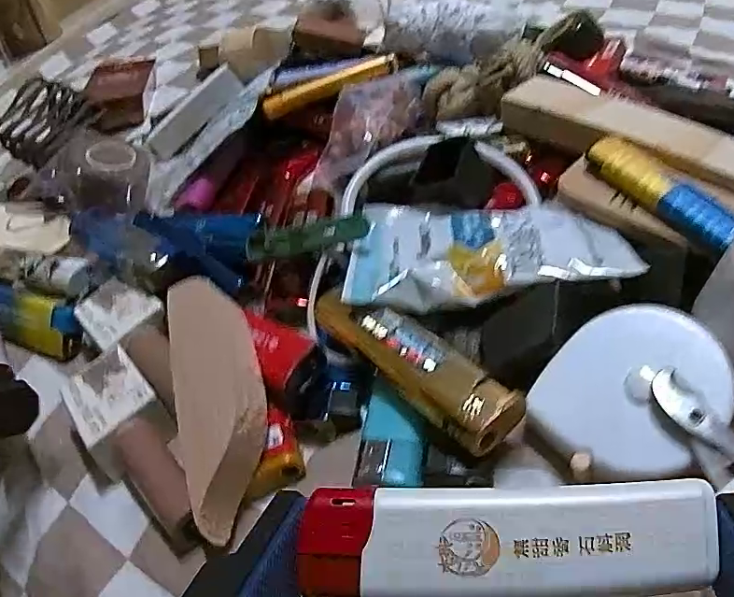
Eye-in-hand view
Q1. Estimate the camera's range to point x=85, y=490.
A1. 183 millimetres

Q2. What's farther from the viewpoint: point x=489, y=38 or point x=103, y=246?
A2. point x=489, y=38

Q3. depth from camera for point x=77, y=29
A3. 622 millimetres

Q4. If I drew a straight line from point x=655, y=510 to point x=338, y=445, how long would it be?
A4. 102 millimetres

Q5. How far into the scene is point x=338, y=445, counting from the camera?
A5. 174 millimetres

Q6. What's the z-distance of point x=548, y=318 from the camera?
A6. 163 millimetres

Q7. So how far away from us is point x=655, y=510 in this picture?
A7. 93 millimetres

